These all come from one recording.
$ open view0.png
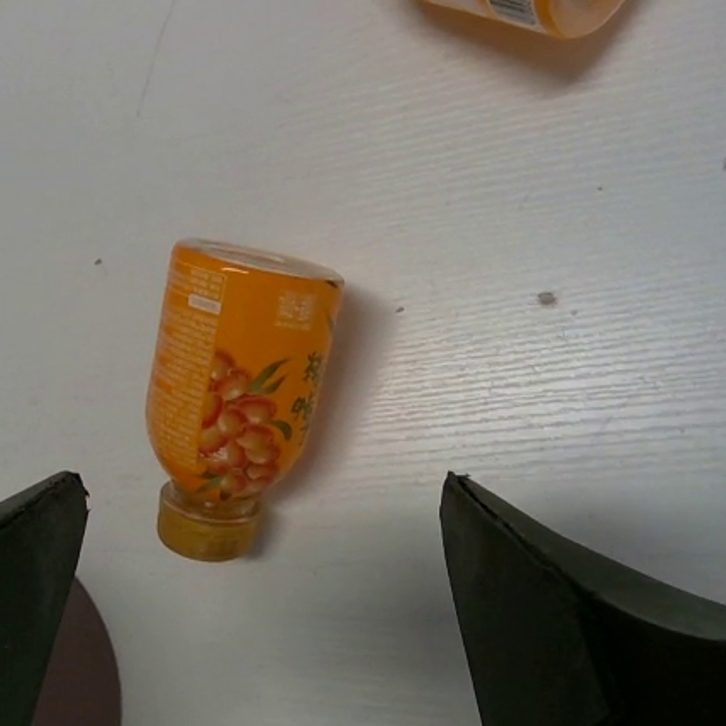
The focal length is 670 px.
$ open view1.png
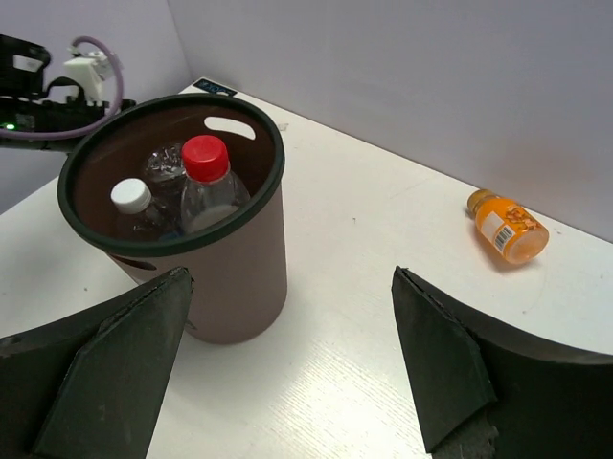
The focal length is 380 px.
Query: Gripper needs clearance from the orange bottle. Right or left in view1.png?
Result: left
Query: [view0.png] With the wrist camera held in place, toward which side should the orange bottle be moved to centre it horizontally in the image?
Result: right
